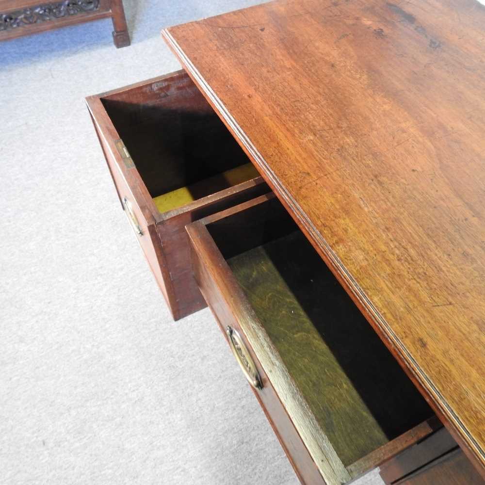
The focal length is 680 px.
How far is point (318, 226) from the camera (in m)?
0.72
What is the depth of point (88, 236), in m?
1.19
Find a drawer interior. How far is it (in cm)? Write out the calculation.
Location: (318, 332)
Endpoints: (237, 212), (390, 439)
Size in the image = √((390 − 237)² + (439 − 212)²) = 274 px
Actual size ≈ 35.6 cm
Distance from the camera = focal length × actual size ÷ size in the image = 680 × 35.6 ÷ 274 = 88.4 cm
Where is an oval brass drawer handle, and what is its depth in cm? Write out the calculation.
Location: (243, 358)
Endpoints: (228, 326), (259, 388)
Size in the image = √((259 − 228)² + (388 − 326)²) = 69 px
Actual size ≈ 8.7 cm
Distance from the camera = focal length × actual size ÷ size in the image = 680 × 8.7 ÷ 69 = 85.7 cm
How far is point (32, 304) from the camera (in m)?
1.10
